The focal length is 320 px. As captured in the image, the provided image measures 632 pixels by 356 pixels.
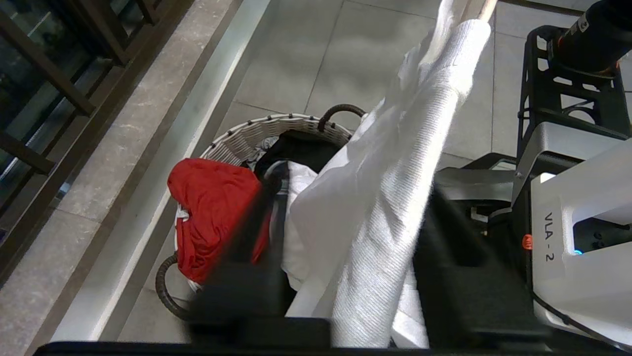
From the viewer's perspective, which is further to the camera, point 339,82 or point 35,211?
point 339,82

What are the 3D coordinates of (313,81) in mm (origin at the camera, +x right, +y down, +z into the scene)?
(-12, -344, 1093)

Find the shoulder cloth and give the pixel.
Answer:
(395, 172)

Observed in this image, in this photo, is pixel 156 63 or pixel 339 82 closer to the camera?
pixel 156 63

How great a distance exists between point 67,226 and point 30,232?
50mm

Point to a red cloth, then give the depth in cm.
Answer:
[213,208], 50.2 cm

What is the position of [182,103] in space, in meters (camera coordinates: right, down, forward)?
(-0.307, -0.181, 0.729)

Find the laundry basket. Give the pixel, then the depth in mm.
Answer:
[247,138], 614 mm

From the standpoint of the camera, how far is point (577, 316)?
34.4cm

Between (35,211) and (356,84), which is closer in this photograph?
(35,211)

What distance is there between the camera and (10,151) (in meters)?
0.488

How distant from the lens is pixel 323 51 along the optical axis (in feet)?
3.794

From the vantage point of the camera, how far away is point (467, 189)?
663 millimetres

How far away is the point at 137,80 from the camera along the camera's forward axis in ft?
2.267

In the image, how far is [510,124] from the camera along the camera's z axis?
1.032 meters

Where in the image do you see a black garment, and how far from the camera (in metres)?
(301,149), 0.587 metres

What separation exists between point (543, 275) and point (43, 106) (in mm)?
861

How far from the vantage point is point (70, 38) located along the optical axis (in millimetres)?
628

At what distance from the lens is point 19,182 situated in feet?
1.776

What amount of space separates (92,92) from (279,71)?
613mm

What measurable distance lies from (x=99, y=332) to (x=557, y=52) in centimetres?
102.6
